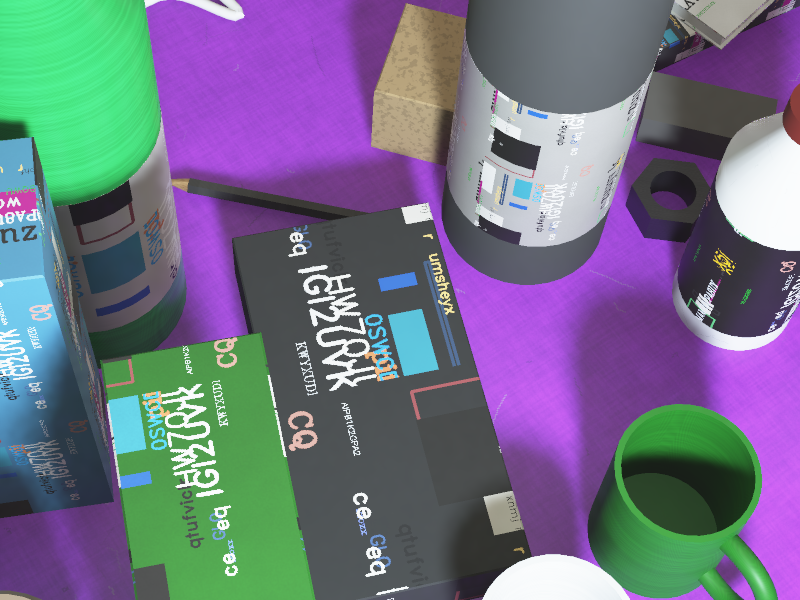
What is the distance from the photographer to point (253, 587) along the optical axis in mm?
521

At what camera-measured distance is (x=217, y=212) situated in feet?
2.760

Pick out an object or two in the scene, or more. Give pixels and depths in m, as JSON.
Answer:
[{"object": "box", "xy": [419, 85], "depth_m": 0.822}, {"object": "pencil", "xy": [263, 199], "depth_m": 0.837}]

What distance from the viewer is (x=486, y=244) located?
805 millimetres

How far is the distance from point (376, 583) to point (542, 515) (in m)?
0.102

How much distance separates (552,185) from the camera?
29.29 inches

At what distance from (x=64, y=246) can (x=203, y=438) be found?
0.581 ft

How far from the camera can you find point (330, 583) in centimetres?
70.8

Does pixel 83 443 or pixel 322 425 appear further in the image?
pixel 322 425

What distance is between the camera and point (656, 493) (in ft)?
2.533

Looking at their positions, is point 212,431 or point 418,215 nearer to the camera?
point 212,431

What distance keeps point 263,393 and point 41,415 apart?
0.151m

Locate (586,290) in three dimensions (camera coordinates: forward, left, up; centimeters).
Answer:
(82.9, -9.8, 0.5)

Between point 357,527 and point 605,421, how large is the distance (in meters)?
0.149

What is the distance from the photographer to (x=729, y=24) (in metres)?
0.875

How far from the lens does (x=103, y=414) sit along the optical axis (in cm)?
76.6

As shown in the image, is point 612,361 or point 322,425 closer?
point 322,425

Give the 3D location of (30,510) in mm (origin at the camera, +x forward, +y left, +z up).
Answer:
(751, 176, -100)
